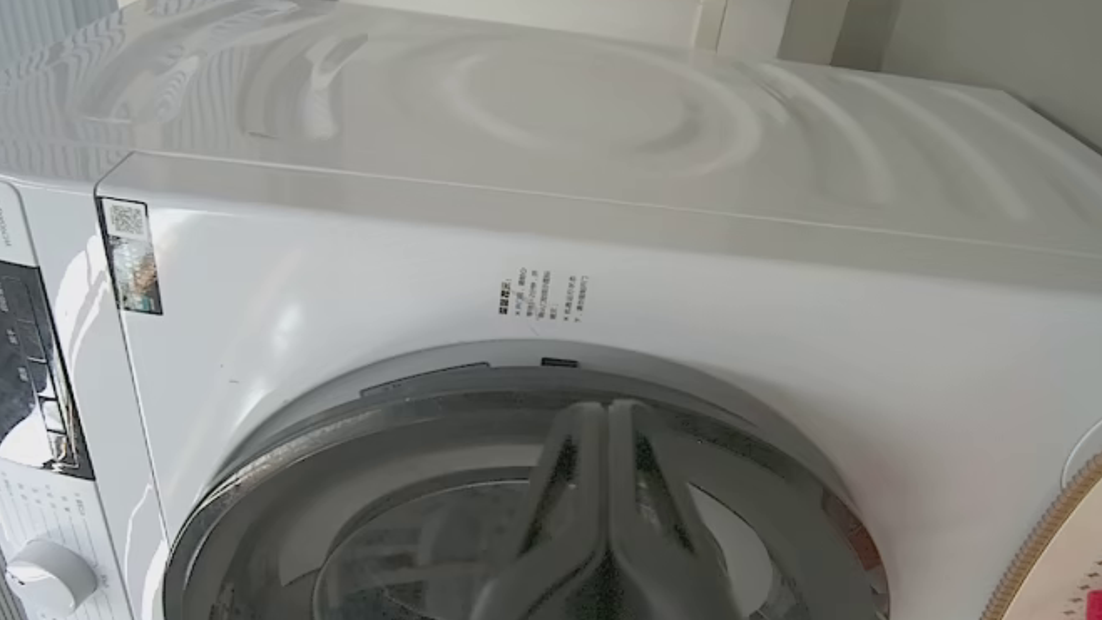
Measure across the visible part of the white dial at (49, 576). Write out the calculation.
Actual size ≈ 5.6 cm
Endpoints: (21, 548), (79, 606)
Size in pixels = √((79 − 21)² + (606 − 548)²) = 82 px
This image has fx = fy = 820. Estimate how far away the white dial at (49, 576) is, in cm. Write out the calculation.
Depth = focal length × actual size / size in pixels = 820 × 5.6 / 82 = 56.0 cm
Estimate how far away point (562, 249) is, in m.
0.422
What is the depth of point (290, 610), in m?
0.540
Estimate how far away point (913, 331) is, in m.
0.446
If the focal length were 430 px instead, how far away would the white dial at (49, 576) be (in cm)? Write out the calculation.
Depth = focal length × actual size / size in pixels = 430 × 5.6 / 82 = 29.4 cm
